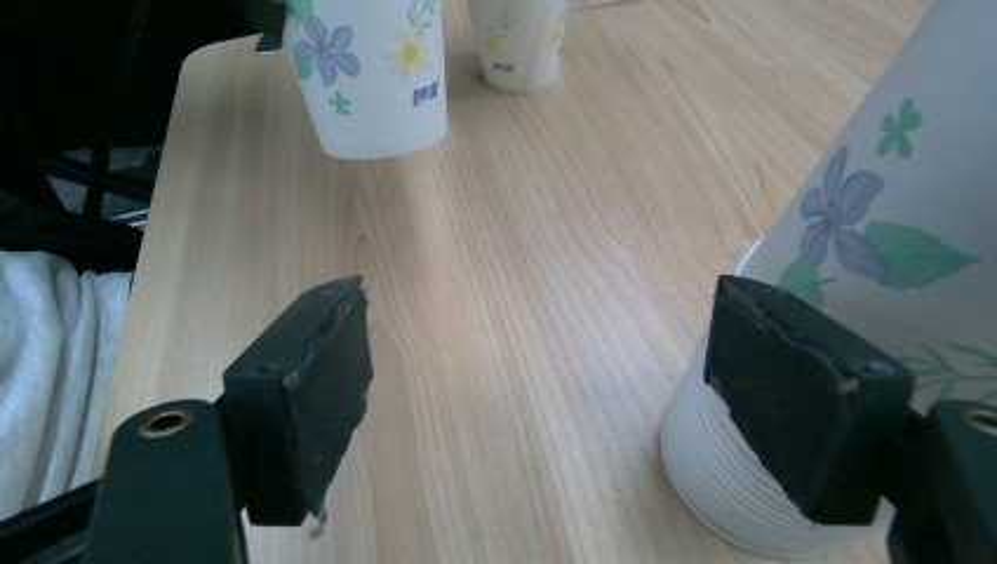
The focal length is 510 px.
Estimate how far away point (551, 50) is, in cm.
32.8
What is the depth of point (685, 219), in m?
0.269
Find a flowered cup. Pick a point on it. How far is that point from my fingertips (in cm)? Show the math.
Where the fingertips would meet: at (537, 311), depth ≈ 11.2 cm
Flowered cup: at (365, 43), depth ≈ 17.3 cm
Ahead = object depth − fingertip depth = 17.3 − 11.2 = 6.1 cm
Right of the fingertips ≈ -5.4 cm
Down from the fingertips ≈ -8.7 cm
Distance = √(ahead² + right² + down²) = √(6.1² + (-5.4)² + (-8.7)²) = 11.9 cm
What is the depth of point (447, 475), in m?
0.201
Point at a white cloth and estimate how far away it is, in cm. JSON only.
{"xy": [64, 309], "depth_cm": 25.3}
